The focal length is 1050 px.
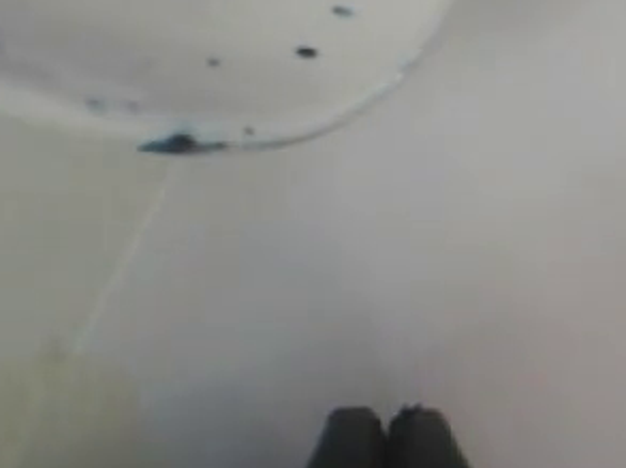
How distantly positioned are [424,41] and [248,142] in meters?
0.025

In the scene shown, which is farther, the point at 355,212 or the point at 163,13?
the point at 355,212

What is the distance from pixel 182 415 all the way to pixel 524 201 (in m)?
0.061

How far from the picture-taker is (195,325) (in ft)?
0.412

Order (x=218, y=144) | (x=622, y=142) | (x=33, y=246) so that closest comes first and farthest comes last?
(x=218, y=144), (x=33, y=246), (x=622, y=142)

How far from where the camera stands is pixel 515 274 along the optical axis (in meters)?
0.149

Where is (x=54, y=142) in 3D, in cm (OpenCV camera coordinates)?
(-3.0, -1.1, 12.2)

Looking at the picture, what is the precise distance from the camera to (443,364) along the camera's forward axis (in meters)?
0.140

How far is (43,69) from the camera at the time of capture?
0.309 feet

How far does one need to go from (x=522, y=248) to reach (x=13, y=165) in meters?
0.072

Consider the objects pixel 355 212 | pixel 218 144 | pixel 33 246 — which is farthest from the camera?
pixel 355 212

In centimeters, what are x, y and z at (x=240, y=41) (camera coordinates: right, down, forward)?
(-0.7, -2.0, 10.7)

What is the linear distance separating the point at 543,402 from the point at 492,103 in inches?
1.73

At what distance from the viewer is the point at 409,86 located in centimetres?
14.8

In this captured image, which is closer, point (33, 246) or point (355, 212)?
point (33, 246)

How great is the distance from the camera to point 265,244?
0.132 meters

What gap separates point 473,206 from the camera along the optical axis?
148 millimetres

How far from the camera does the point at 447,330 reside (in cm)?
14.2

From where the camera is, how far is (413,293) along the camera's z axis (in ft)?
0.461

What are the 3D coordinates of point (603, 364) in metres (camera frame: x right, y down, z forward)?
(0.043, 0.019, 0.153)

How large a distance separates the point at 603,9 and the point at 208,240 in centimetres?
8.2

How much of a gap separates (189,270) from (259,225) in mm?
11

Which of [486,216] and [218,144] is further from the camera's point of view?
[486,216]
